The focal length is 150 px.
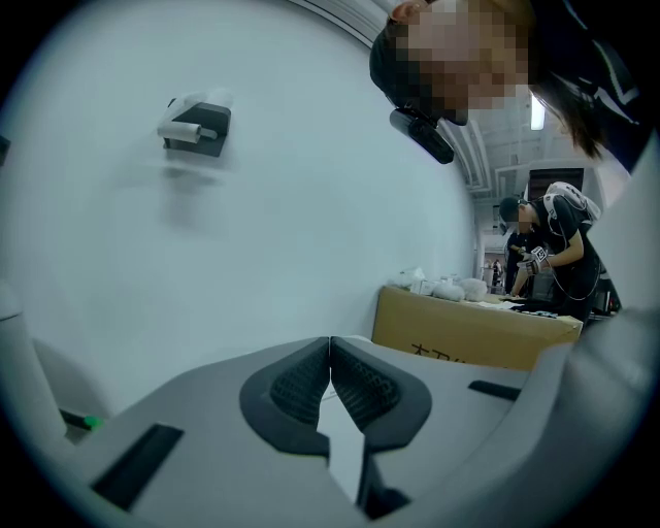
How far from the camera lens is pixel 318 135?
0.50 meters

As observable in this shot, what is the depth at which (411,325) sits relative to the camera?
1.888 feet

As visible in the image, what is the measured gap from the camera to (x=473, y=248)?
230.6cm

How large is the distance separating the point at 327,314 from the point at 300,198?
1.428ft

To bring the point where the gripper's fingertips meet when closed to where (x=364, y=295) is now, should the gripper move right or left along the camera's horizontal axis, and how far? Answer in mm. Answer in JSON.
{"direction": "right", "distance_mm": 151}

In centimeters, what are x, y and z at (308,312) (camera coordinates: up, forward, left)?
(-18.7, 54.3, 7.6)

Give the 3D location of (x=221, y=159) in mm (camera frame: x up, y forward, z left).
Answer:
(294, 347, 312)

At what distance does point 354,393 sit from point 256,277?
0.43m

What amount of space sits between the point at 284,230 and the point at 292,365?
1.466ft

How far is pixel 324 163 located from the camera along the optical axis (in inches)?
20.76

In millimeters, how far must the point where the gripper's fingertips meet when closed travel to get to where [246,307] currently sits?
415

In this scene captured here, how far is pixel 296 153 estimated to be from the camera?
467 mm

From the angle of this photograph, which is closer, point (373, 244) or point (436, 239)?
point (373, 244)

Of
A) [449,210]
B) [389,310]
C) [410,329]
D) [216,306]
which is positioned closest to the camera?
[216,306]

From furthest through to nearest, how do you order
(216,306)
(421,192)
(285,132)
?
1. (421,192)
2. (285,132)
3. (216,306)

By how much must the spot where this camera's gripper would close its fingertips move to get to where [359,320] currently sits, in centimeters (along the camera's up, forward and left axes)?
(-22.1, 58.1, -12.9)

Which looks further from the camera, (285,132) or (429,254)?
(429,254)

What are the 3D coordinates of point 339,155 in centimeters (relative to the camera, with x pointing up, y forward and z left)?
(43.2, 56.1, -4.1)

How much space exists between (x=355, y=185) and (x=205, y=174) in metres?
0.54

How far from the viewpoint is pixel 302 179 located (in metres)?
0.49

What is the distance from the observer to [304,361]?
78mm

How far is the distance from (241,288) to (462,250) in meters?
2.41

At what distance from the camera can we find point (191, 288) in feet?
1.10

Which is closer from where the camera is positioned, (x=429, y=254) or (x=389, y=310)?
(x=389, y=310)

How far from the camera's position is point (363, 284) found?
26.86 inches

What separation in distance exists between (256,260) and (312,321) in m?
0.30

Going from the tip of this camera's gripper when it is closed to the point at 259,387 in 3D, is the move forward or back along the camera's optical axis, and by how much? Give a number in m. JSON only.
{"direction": "back", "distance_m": 0.059}
